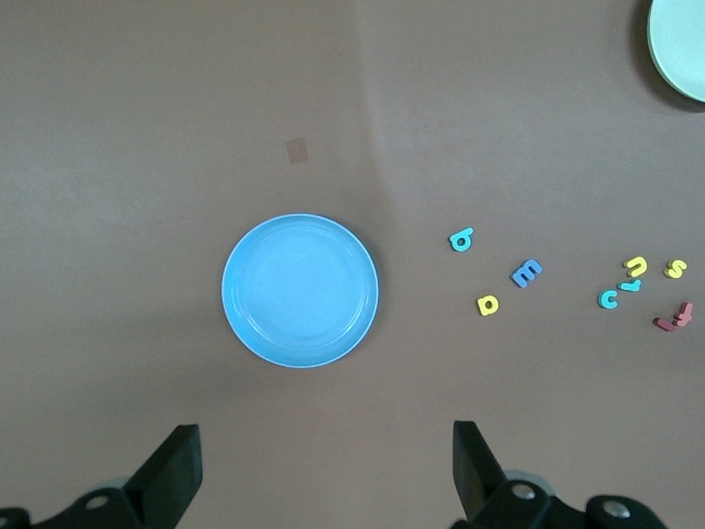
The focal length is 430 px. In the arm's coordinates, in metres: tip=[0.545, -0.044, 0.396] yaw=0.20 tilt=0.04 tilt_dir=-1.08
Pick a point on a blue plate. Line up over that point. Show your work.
Blue plate: pixel (300, 276)
Spot straight below the gripper: (344, 278)
Gap right in the picture ≈ -0.058 m
Gap up in the picture ≈ 0.005 m
Picture right, in the arm's axes = (cos(yaw), sin(yaw)) = (cos(0.20), sin(0.20)) = (0.980, 0.199)
Picture up, in the arm's axes = (-sin(yaw), cos(yaw)) = (-0.199, 0.980)
Move = gap right × picture right + gap up × picture up = -0.058 × (0.980, 0.199) + 0.005 × (-0.199, 0.980) = (-0.058, -0.007) m
New position = tip + move = (0.545, -0.044) + (-0.058, -0.007) = (0.487, -0.051) m
Length of the move = √((-0.058)² + (-0.007)²) = 0.058 m
Lined up already (within 0.02 m)? 0.058 ≥ 0.02, so no
